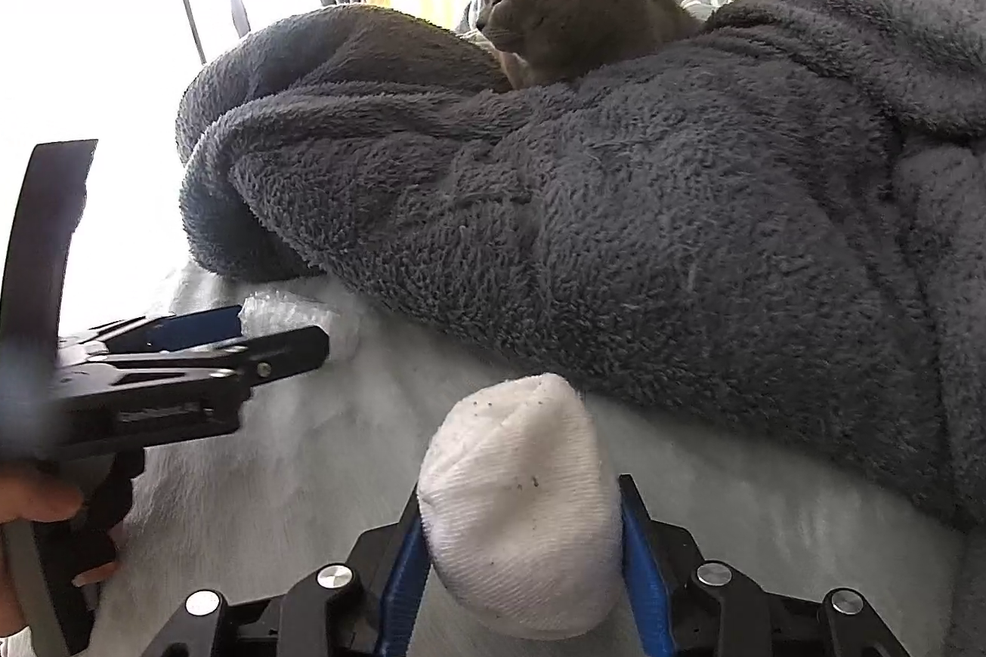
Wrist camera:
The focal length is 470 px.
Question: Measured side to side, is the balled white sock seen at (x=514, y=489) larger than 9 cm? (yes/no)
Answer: no

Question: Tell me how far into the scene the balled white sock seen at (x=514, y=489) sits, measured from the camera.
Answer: 97 mm

